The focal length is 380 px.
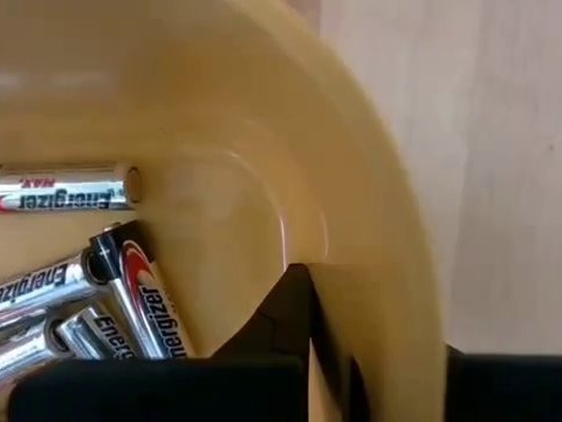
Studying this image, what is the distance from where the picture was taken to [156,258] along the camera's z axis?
4.57 inches

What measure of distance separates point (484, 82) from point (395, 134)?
29 millimetres

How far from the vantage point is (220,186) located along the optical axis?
11.5cm

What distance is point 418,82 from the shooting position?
0.108 m

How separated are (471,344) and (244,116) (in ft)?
0.320

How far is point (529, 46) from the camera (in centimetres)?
10.7

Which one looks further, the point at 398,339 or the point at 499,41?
the point at 499,41

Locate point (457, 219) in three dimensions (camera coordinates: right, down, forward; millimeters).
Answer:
(52, 3, 112)

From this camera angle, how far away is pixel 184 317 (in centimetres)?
11.7

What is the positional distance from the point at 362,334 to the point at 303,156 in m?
0.057

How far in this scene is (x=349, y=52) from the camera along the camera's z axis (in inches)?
4.24

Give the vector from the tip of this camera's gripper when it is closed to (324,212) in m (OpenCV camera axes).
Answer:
(0.004, -0.018, 0.000)

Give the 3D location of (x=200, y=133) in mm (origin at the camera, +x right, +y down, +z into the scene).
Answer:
(-24, -24, 114)

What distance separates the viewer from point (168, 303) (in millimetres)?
112

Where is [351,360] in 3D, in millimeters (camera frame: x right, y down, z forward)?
(12, 26, 66)

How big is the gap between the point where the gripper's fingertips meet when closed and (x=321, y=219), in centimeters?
1.7

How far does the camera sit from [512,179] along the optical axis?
11.1 centimetres

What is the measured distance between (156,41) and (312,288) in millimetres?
81

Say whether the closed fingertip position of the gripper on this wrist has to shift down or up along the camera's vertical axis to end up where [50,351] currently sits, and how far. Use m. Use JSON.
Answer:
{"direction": "down", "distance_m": 0.022}

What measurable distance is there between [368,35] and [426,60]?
1.8 centimetres

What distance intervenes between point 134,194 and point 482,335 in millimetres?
114

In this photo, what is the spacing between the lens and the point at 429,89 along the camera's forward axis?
0.109 meters

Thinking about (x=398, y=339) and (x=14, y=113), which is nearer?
(x=398, y=339)

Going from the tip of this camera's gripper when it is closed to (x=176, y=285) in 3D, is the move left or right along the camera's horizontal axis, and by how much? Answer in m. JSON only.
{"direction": "left", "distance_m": 0.041}
